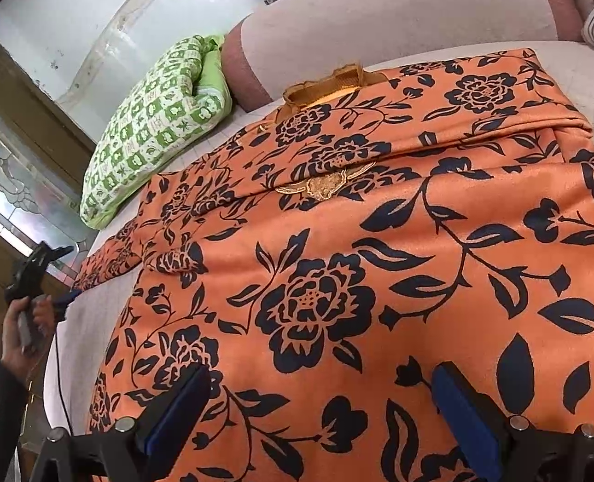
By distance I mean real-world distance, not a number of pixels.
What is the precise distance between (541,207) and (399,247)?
0.282 feet

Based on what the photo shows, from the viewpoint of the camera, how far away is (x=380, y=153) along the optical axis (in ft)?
0.690

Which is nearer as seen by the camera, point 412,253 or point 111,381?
point 412,253

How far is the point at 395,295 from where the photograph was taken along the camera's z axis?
0.136 meters

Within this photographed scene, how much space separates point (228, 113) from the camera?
1.861 ft

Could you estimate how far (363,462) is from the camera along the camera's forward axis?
8.6 centimetres

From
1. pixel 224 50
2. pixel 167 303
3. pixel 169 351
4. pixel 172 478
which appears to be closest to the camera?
pixel 172 478

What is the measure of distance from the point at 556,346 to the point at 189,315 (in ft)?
0.800

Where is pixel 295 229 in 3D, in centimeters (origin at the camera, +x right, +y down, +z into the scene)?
(-0.1, -0.7, 17.8)

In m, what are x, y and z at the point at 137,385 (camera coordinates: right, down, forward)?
(-0.137, 0.114, 0.186)

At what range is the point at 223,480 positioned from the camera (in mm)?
98

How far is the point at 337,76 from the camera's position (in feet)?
1.117

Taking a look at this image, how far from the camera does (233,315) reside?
18.9cm

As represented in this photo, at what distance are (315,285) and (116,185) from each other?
632mm

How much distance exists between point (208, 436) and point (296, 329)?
3.27 inches

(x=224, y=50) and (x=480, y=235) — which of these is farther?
(x=224, y=50)

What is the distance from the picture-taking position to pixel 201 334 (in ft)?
0.615

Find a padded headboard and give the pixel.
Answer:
[383,18]
